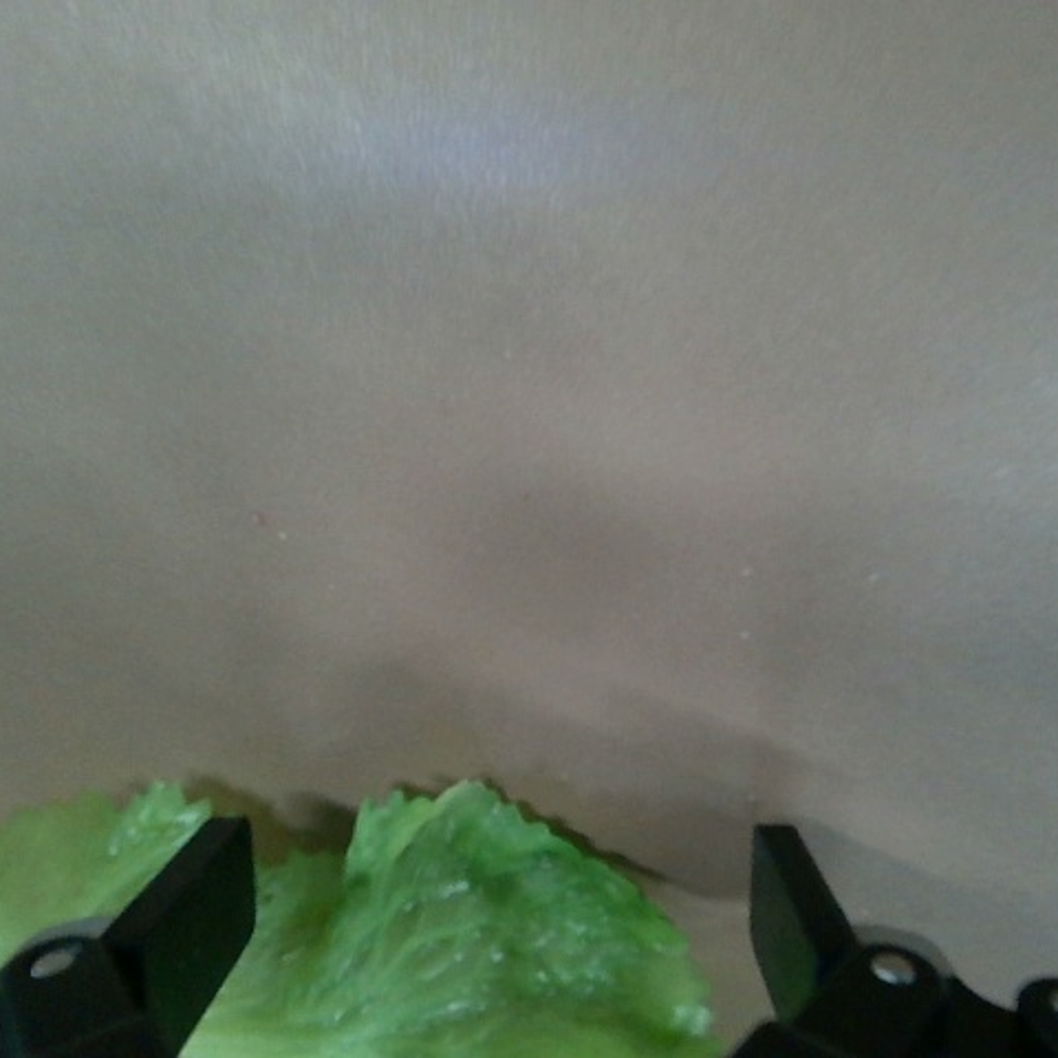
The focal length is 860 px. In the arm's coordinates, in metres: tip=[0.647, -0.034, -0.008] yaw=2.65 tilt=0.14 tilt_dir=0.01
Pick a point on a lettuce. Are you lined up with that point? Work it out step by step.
Lettuce: at (463, 935)
Where the gripper would land: (509, 842)
Offset right in the image ≈ -0.006 m
Offset up in the image ≈ -0.011 m
Image right, in the arm's axes = (cos(yaw), sin(yaw)) = (cos(2.65), sin(2.65)) = (-0.882, 0.472)
Image up, in the arm's axes = (-sin(yaw), cos(yaw)) = (-0.472, -0.882)
Move = offset right * image right + offset up * image up = -0.006 * (-0.882, 0.472) + (-0.011) * (-0.472, -0.882) = (0.010, 0.007) m
Target = tip + move = (0.647, -0.034) + (0.010, 0.007) = (0.657, -0.027) m
Distance to move = sqrt(0.010^2 + 0.007^2) = 0.012 m
Lined up (within 0.02 m)? 0.012 < 0.02, so yes
